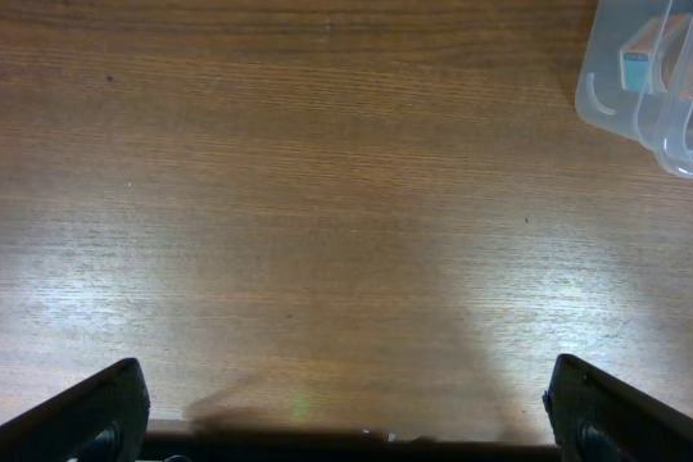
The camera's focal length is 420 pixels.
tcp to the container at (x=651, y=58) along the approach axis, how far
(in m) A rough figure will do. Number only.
0.13
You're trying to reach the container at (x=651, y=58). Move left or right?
right
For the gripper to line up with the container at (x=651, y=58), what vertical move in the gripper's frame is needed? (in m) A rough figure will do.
0.06 up
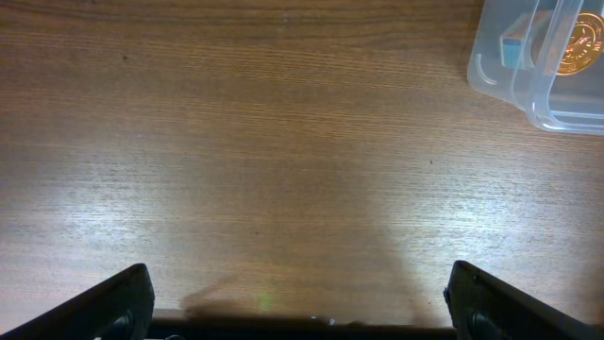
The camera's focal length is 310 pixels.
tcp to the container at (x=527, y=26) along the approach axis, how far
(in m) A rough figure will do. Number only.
0.13
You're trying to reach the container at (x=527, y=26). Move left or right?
right
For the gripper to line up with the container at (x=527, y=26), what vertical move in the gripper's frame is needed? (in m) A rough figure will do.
0.07 up
